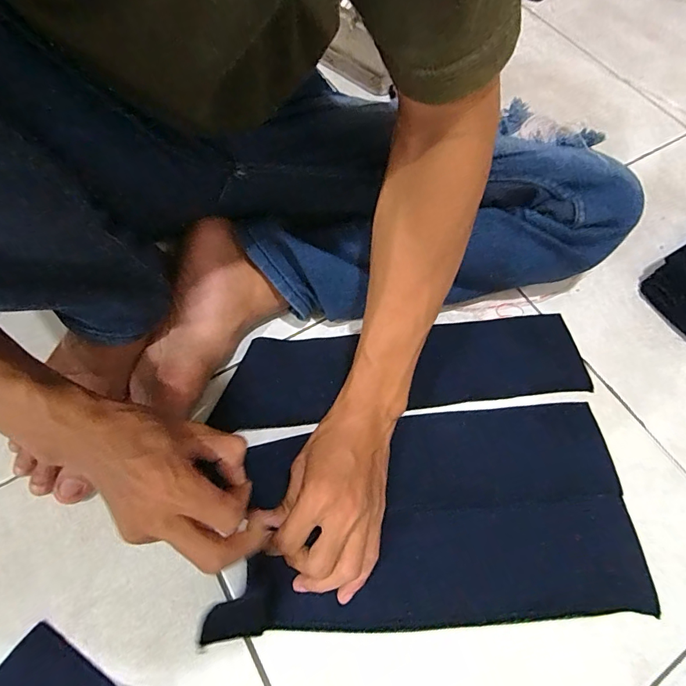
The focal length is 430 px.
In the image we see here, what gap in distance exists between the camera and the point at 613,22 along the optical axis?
2.423 feet

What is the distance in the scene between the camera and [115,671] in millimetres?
314

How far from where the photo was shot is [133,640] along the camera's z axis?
324 millimetres

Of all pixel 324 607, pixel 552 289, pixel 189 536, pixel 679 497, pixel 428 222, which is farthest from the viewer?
pixel 552 289

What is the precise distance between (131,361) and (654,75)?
2.776 ft

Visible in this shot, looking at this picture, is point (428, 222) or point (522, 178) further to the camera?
point (522, 178)

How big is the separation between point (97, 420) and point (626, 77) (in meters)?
0.842

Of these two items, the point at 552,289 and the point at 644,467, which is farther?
the point at 552,289

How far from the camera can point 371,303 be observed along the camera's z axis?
34.5cm

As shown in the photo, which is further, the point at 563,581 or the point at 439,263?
the point at 563,581

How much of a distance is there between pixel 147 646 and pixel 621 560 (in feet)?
1.255

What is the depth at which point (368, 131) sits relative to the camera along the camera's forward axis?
15.92 inches

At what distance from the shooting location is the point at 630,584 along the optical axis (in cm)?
35.5

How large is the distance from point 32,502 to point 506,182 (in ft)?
1.623

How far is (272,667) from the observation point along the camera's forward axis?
12.64 inches

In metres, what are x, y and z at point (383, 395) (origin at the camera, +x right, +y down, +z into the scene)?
(0.033, 0.042, 0.351)

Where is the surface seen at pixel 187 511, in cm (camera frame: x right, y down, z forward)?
(-9.2, 10.0, 25.7)

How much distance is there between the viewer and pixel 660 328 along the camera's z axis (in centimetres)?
47.0

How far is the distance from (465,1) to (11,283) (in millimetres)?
286

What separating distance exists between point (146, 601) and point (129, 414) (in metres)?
0.162

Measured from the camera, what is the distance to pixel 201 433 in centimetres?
29.6

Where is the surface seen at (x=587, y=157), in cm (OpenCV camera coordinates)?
(22.4, -17.0, 39.8)

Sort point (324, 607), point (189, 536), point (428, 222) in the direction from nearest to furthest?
point (189, 536)
point (428, 222)
point (324, 607)
